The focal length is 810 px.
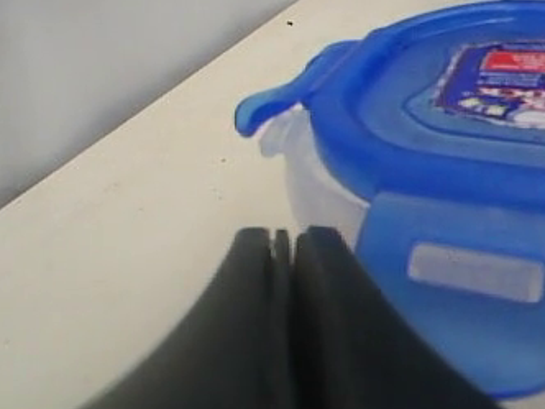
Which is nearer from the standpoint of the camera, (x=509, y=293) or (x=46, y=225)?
(x=509, y=293)

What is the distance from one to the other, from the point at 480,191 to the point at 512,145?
0.038ft

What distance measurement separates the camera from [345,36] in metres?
0.669

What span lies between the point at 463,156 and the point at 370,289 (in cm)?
3.2

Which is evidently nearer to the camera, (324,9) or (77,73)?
(77,73)

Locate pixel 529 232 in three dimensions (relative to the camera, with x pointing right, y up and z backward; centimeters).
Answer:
(3.4, -0.4, -10.8)

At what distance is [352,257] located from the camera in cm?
10.5

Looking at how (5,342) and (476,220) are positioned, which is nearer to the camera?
(476,220)

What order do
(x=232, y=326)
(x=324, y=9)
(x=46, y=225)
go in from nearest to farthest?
(x=232, y=326)
(x=46, y=225)
(x=324, y=9)

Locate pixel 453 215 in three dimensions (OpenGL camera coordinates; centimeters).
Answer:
(2.5, -0.2, -11.3)

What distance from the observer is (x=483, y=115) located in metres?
0.129

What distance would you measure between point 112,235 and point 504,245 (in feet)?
1.199

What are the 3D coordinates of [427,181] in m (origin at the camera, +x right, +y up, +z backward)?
(0.023, 0.003, -0.117)

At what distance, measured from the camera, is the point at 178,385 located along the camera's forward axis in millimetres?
75

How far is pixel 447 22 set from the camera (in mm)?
166

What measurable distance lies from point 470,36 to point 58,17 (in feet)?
1.304

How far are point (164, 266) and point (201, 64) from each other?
28.2cm

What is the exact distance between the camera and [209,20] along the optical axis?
26.08 inches

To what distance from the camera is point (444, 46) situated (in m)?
0.157

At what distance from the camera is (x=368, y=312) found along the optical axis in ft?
0.299

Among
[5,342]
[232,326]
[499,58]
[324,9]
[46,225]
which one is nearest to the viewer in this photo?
[232,326]

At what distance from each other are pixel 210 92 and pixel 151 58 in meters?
0.053

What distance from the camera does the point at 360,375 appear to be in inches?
3.06
